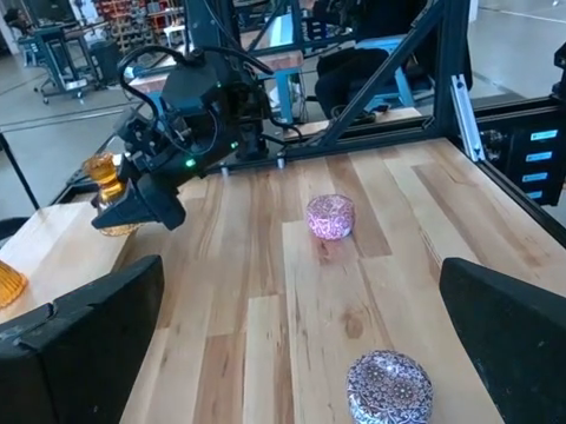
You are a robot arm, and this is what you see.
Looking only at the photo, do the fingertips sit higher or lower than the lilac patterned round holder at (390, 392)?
The fingertips are higher in the photo.
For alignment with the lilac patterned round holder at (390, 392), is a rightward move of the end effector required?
Yes.
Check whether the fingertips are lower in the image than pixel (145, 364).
No.
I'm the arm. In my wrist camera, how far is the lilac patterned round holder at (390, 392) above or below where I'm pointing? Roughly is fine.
In the wrist camera image, the vertical offset of the lilac patterned round holder at (390, 392) from the gripper's pointing line is 16 centimeters down.
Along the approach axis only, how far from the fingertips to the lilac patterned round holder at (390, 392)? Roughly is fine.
Along where the gripper points, the separation between its tips and the lilac patterned round holder at (390, 392) is 12 centimeters.
